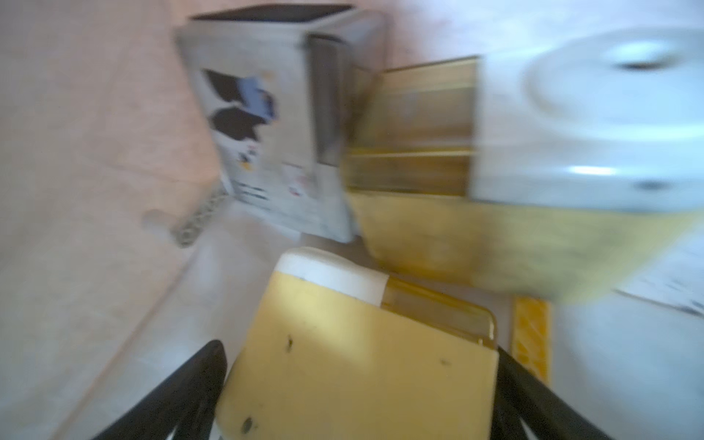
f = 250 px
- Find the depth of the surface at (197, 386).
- 7.9cm.
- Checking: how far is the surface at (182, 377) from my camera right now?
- 7.4cm.
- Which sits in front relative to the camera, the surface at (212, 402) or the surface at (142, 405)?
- The surface at (142, 405).
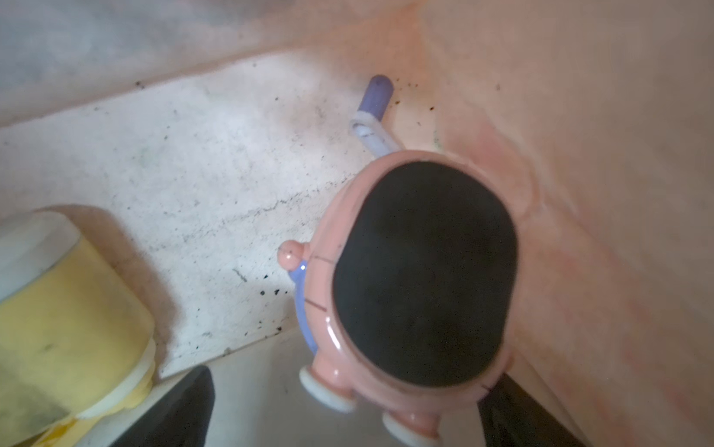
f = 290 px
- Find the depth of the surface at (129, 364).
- 12.0cm.
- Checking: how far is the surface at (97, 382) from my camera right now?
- 11.1cm.
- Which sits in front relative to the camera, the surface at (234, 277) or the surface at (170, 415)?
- The surface at (170, 415).
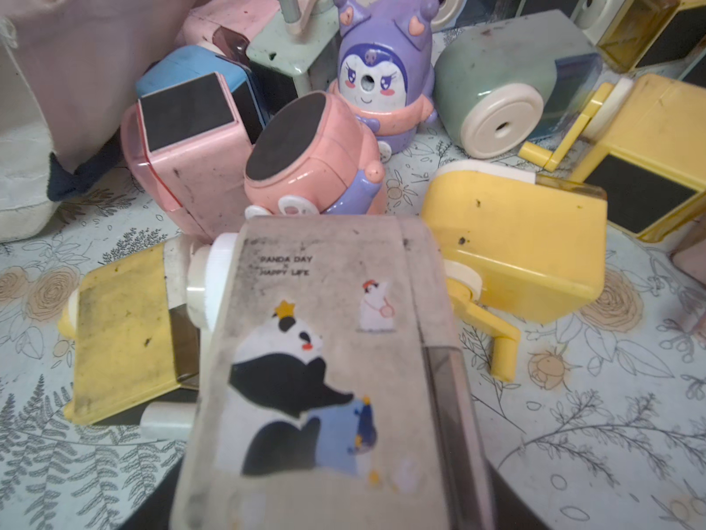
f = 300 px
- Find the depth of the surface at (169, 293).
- 14.1cm.
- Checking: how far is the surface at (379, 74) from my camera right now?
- 17.6cm.
